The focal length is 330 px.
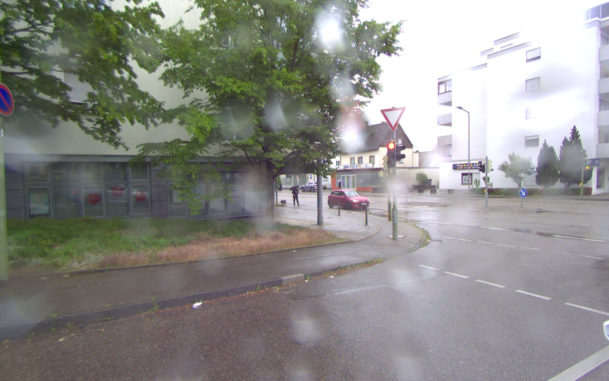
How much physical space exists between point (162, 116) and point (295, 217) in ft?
33.2

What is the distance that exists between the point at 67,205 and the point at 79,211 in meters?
0.49

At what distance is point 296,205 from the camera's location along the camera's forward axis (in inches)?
1034

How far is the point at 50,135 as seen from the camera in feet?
31.4

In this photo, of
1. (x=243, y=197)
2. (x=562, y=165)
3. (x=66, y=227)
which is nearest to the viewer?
(x=66, y=227)

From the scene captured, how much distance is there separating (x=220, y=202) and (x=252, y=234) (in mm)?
5019

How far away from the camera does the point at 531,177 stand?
33.1 metres

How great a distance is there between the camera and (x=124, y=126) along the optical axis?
10600 mm

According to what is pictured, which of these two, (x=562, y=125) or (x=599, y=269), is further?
(x=562, y=125)

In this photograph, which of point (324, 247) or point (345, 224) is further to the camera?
point (345, 224)

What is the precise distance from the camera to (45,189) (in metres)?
9.74

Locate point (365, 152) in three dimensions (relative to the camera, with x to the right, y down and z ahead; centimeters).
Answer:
(990, -583, 5277)

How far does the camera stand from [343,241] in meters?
9.50

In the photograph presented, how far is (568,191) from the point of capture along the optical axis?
28.7 meters

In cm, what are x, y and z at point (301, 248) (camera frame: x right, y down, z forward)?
(-8, 137, 800)

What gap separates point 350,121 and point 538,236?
25.0 feet

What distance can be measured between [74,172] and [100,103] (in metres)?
5.36

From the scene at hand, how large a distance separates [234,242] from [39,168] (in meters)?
6.94

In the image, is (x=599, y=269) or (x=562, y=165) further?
(x=562, y=165)

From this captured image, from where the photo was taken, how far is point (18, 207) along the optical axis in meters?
9.22

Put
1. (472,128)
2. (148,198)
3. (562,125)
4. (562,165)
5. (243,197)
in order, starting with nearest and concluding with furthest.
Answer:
(148,198) < (243,197) < (562,165) < (562,125) < (472,128)

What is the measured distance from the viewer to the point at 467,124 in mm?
41057

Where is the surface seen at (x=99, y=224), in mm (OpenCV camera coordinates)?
(-5582, 893, 8832)
